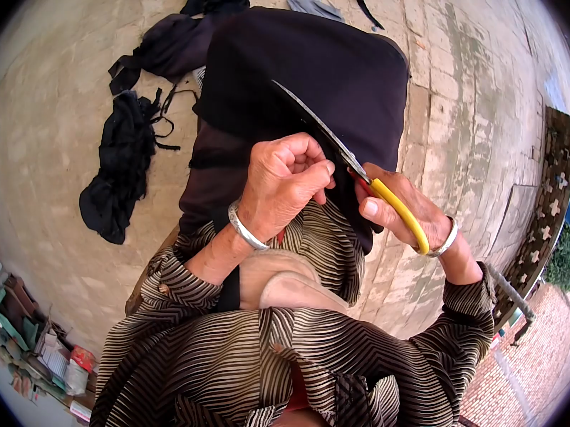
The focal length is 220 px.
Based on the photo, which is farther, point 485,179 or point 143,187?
point 485,179

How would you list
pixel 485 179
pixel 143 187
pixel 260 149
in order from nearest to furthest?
pixel 260 149 < pixel 143 187 < pixel 485 179

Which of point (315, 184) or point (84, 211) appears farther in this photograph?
point (84, 211)

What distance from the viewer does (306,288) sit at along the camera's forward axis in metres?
0.282

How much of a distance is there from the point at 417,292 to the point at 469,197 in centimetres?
70.1

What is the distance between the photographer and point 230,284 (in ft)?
0.874

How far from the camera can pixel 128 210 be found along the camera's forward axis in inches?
27.67

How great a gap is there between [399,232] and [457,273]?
12.7 centimetres

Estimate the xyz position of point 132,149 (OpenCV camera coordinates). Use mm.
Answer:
(-514, -216, 587)

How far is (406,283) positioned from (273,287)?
118.3cm

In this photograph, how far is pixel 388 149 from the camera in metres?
0.270

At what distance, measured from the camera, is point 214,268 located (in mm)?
220

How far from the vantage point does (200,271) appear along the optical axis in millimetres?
220

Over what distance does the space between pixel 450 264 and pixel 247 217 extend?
239mm

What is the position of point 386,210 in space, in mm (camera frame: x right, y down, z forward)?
(84, -3, 169)

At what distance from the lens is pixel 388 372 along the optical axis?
16.3 cm

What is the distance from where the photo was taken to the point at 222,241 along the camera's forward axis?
20.6 cm

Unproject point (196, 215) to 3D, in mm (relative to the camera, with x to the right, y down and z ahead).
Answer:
(-133, 2, 310)

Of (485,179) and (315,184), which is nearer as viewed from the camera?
(315,184)

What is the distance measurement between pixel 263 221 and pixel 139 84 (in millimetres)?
742

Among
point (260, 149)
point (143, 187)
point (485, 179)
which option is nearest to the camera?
point (260, 149)

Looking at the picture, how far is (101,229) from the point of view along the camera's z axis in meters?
0.682

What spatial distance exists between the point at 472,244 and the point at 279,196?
64.87 inches
